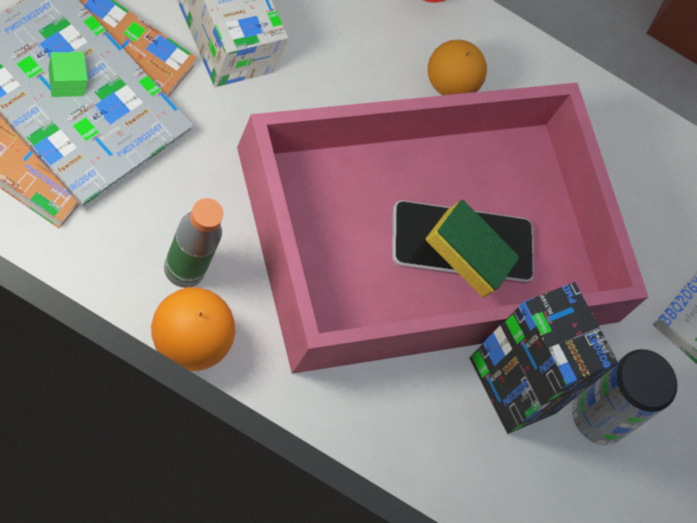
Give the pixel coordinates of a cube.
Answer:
(67, 74)

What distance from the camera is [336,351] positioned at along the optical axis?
1523mm

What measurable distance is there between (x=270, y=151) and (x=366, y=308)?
0.193 metres

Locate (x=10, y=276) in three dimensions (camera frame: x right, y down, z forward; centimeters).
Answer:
(-25.2, 1.1, 113.9)

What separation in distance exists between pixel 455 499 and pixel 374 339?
18.6cm

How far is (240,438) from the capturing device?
114.9cm

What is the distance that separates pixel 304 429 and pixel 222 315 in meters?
0.149

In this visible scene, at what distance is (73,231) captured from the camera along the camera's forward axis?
61.28 inches

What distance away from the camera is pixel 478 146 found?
172.1 cm

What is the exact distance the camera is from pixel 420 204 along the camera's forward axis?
1.662m

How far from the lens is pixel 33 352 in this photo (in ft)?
3.990

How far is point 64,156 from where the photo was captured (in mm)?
1554

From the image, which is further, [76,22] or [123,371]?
[76,22]

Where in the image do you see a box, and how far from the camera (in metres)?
(542, 357), 1.474 metres

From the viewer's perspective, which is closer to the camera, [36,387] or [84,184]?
[36,387]

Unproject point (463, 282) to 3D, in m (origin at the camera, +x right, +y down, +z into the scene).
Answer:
(0.123, 0.023, 1.647)

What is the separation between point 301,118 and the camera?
159.1 centimetres

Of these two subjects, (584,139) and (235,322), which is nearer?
(235,322)

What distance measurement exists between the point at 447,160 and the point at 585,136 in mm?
154
